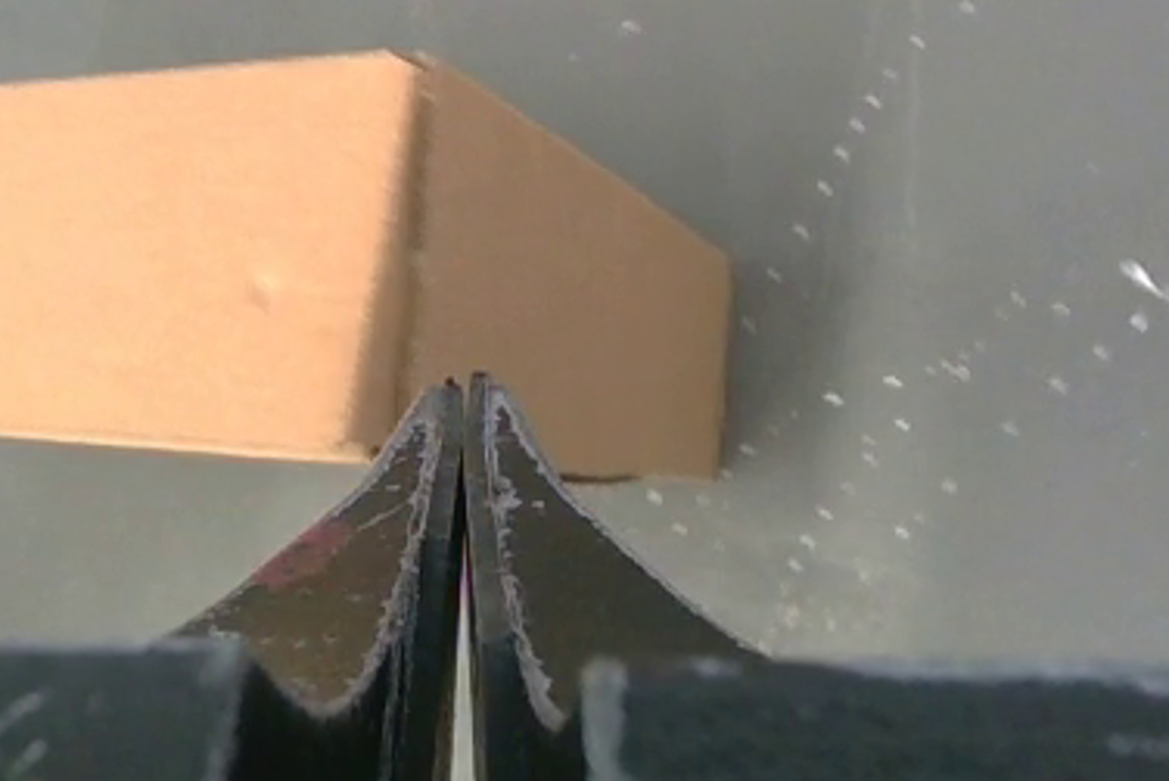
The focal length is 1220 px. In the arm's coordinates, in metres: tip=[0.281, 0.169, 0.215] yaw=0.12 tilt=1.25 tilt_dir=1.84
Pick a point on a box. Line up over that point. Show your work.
Box: at (231, 262)
Where the gripper would land: (788, 555)
Error right in the image ~ -0.041 m
Error up in the image ~ 0.026 m
Image right, in the arm's axes = (cos(yaw), sin(yaw)) = (cos(0.12), sin(0.12)) = (0.993, 0.120)
Image up, in the arm's axes = (-sin(yaw), cos(yaw)) = (-0.120, 0.993)
Move = error right * image right + error up * image up = -0.041 * (0.993, 0.120) + 0.026 * (-0.120, 0.993) = (-0.044, 0.021) m
Target = tip + move = (0.281, 0.169) + (-0.044, 0.021) = (0.237, 0.190) m
Distance to move = sqrt((-0.044)**2 + 0.021**2) = 0.049 m
Lined up already (within 0.02 m)? 0.049 >= 0.02, so no
